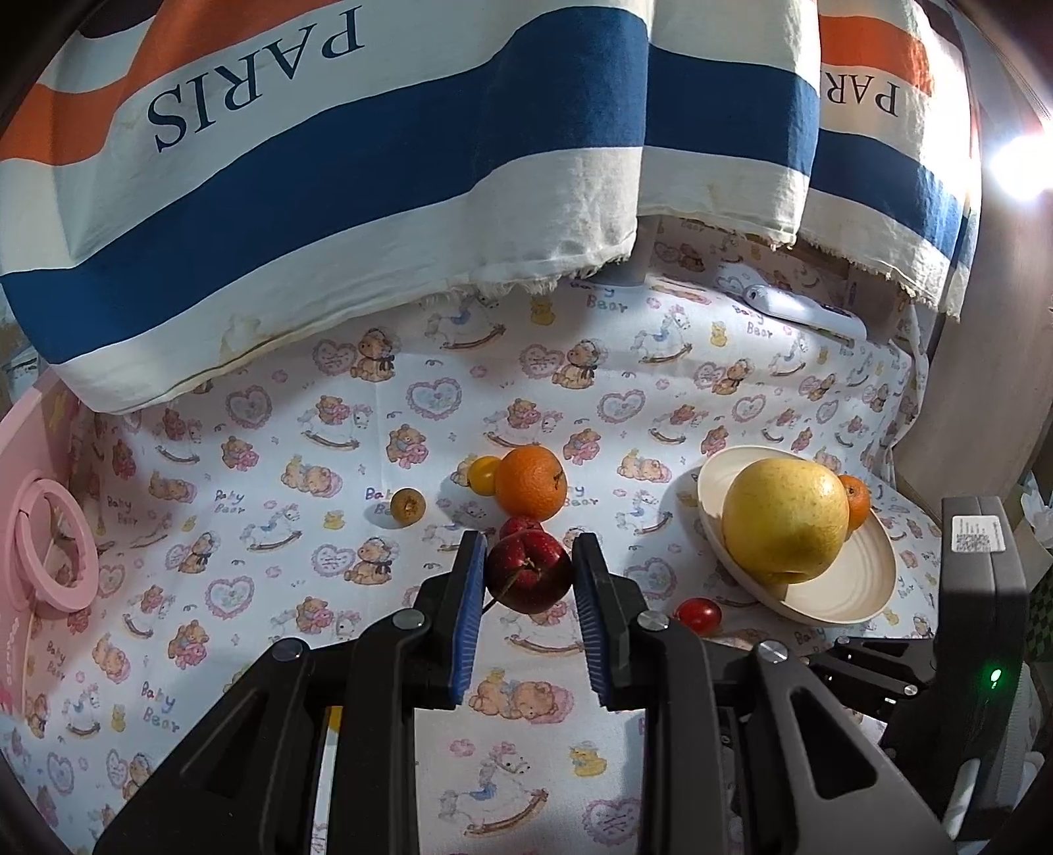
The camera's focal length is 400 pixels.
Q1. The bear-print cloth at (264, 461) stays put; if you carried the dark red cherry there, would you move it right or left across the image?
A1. left

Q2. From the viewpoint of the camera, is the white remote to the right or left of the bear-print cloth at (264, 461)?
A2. right

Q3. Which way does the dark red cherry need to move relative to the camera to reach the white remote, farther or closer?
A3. farther

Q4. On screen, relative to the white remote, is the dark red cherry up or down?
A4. down

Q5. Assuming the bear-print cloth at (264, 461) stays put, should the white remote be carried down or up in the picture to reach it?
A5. down

